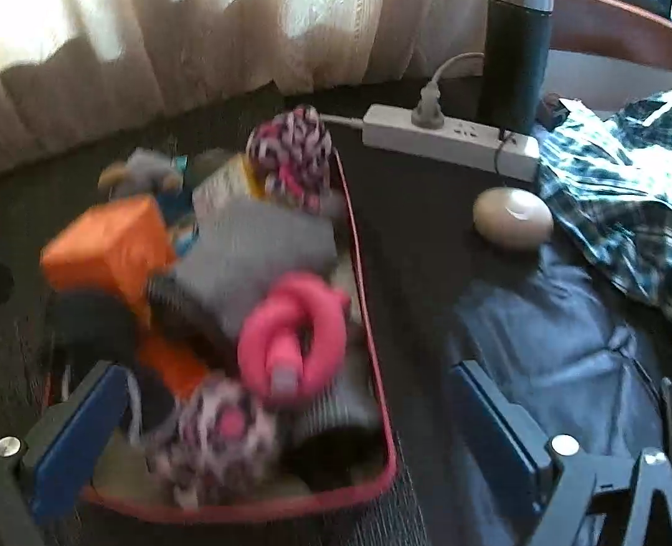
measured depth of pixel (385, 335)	25 centimeters.
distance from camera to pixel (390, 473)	14 centimeters.
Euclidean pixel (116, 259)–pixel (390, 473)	15 centimeters.
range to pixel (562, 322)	24 centimeters.
